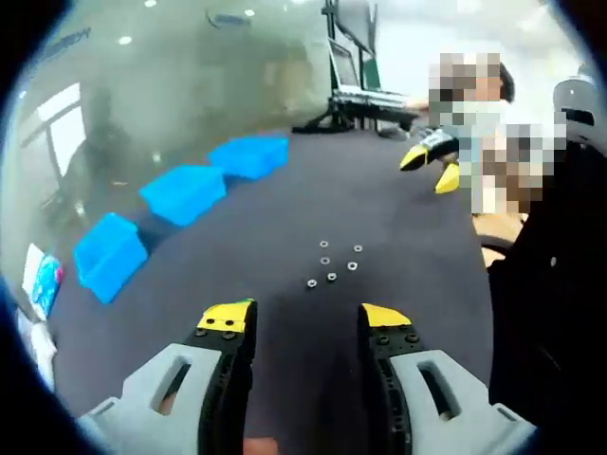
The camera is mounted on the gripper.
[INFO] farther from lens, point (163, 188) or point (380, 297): Point (163, 188).
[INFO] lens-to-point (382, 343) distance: 66 mm.
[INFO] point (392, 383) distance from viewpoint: 43 mm.
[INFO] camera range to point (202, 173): 337 mm.
